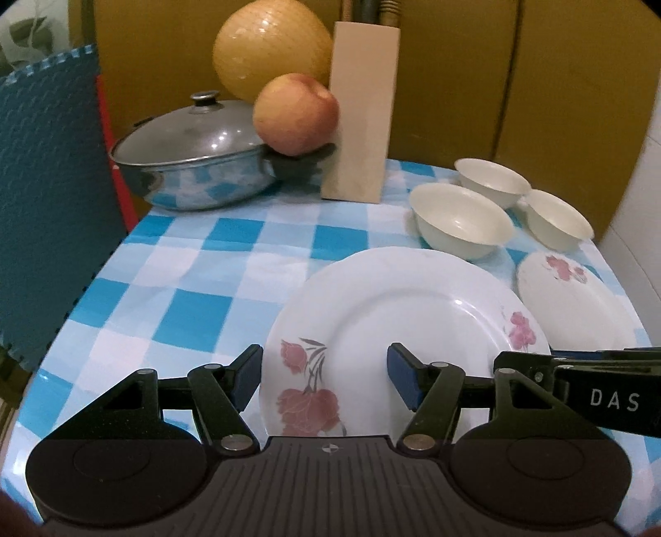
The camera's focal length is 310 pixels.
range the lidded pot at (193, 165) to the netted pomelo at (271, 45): 15.2 cm
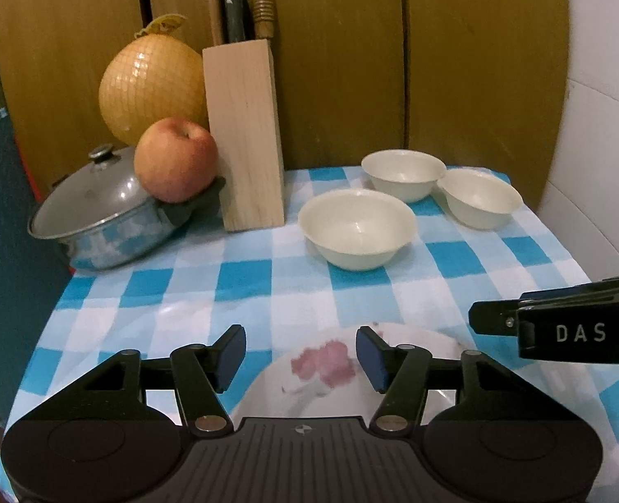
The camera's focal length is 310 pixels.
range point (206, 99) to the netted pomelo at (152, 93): 6.0 cm
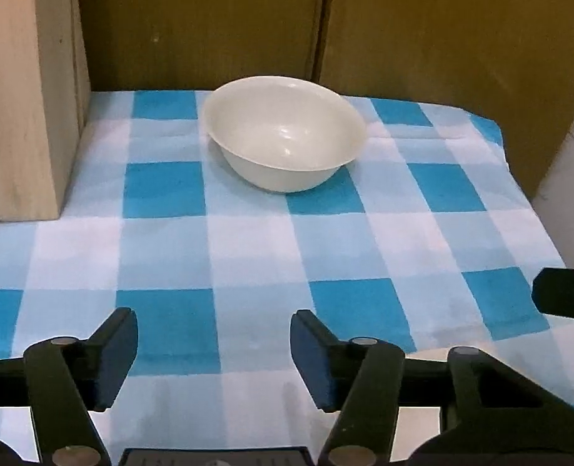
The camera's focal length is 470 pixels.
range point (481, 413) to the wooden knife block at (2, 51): 25.9 cm
